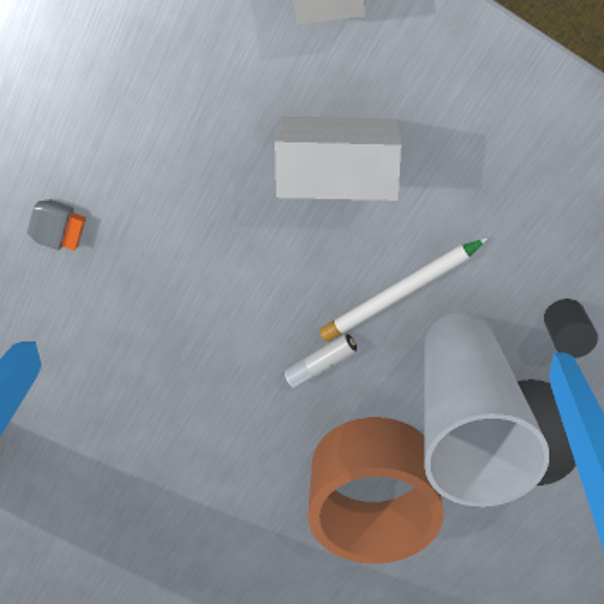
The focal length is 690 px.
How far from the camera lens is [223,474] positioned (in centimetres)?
52.9

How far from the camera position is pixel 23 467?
53.5 cm

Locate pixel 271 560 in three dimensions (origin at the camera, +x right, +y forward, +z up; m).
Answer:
(-0.023, 0.576, -0.206)

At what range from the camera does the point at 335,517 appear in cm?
51.0

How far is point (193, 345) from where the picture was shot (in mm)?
468

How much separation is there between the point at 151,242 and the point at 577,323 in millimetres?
263

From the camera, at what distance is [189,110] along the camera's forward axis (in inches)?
15.07

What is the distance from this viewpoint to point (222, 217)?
1.366ft

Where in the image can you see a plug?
(55, 225)

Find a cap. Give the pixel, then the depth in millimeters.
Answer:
(570, 328), 410 millimeters

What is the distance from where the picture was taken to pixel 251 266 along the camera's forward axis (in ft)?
1.421

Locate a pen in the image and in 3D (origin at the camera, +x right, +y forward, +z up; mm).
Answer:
[400, 290], at (61, 424, 7)

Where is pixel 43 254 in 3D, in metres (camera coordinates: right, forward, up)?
(-0.158, 0.438, 0.030)

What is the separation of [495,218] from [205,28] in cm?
19.7

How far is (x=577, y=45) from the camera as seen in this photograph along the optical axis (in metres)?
0.935

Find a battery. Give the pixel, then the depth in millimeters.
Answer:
(321, 361), 452 millimeters

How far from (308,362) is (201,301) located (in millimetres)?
79

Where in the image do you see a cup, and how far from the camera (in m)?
(469, 393), 0.363 m
